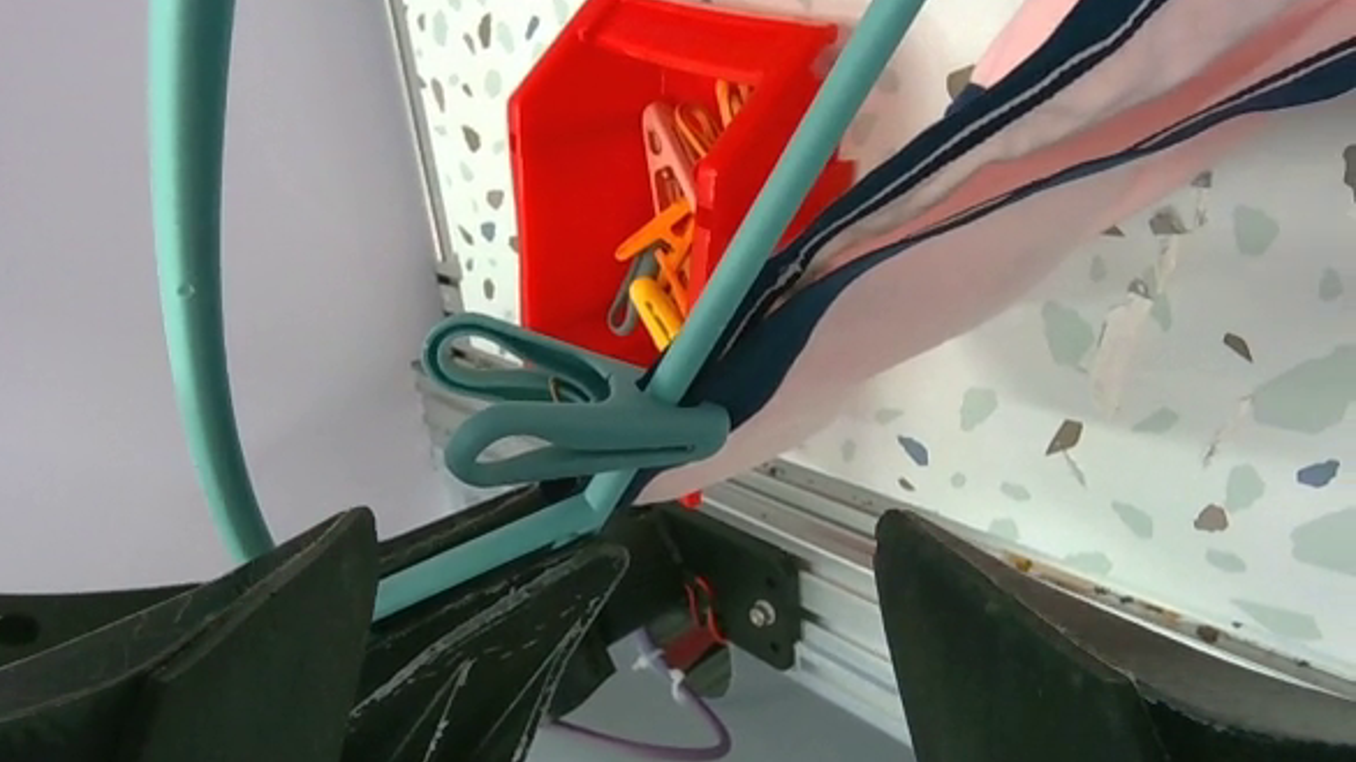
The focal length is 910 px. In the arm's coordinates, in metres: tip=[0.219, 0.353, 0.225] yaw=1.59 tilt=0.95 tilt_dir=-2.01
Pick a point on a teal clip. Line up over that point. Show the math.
Teal clip: at (549, 422)
Going straight down, the gripper lands at: (1195, 262)
Gap right in the image ≈ -0.017 m
Gap up in the image ≈ 0.014 m (measured in the arm's xy plane; from this camera angle, the point appears below the landing spot)
Image right, in the arm's axes = (cos(yaw), sin(yaw)) = (cos(1.59), sin(1.59)) = (-0.019, 1.000)
Image up, in the arm's axes = (-sin(yaw), cos(yaw)) = (-1.000, -0.019)
Move = gap right × image right + gap up × image up = -0.017 × (-0.019, 1.000) + 0.014 × (-1.000, -0.019) = (-0.014, -0.017) m
Goal = tip + move = (0.219, 0.353) + (-0.014, -0.017) = (0.205, 0.336) m
Distance to move = √((-0.014)² + (-0.017)²) = 0.022 m
Lined up to begin with (within 0.02 m)? 0.022 ≥ 0.02, so no
